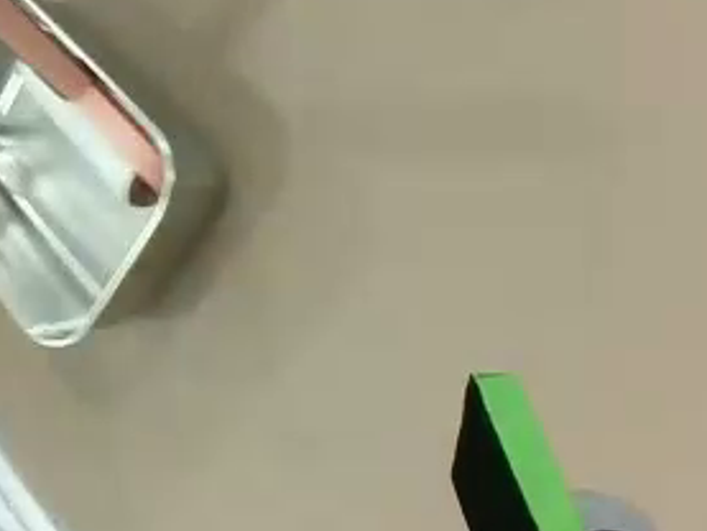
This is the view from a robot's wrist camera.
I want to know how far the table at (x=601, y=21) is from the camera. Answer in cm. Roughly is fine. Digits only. 36
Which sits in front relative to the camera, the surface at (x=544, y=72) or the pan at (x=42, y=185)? surface at (x=544, y=72)
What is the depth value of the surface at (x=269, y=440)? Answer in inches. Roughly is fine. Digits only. 17
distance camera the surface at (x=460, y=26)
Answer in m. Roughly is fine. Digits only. 0.39
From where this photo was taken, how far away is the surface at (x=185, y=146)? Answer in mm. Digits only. 438
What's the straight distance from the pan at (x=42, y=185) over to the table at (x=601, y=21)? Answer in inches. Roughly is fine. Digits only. 12
